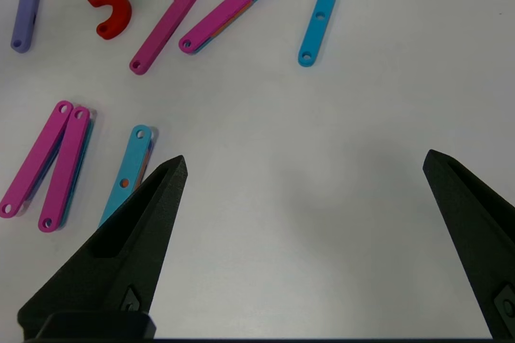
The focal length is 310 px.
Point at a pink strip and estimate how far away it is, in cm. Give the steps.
Pixel: (24, 182)
Endpoints: (4, 217), (69, 102)
Size in the image = sqrt((69 - 4)^2 + (217 - 102)^2) = 132 px
True size: about 12.8 cm
Distance = focal length * true size / size in the image = 310 * 12.8 / 132 = 30.1 cm
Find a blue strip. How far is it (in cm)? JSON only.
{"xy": [312, 50], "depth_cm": 31.3}
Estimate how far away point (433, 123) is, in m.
0.291
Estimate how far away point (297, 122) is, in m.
0.304
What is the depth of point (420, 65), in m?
0.307
